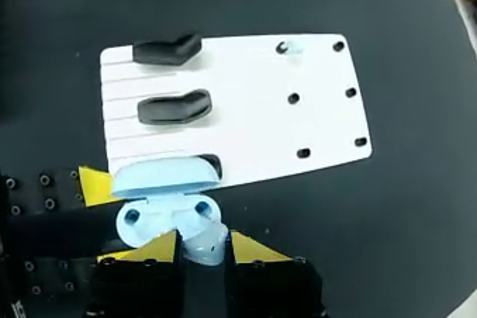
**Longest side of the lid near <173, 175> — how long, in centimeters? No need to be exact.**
approx. 4 centimeters

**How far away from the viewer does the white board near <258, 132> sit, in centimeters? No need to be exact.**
approx. 31 centimeters

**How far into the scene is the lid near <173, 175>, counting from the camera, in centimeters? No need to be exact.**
approx. 13 centimeters

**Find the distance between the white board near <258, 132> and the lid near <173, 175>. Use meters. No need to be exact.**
approx. 0.19 meters

